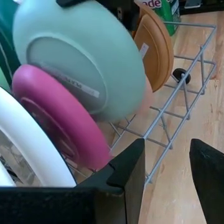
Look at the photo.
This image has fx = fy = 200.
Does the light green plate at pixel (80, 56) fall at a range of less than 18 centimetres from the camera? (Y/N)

N

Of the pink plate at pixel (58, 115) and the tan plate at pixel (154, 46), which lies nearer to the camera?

Pretty sure it's the pink plate.

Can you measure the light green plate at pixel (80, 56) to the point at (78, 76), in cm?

2.9 centimetres or so.

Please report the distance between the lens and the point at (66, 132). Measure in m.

That's 0.259 metres.

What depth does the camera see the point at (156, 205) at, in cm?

It's 32.6 centimetres away.

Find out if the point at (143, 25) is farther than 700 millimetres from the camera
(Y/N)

N

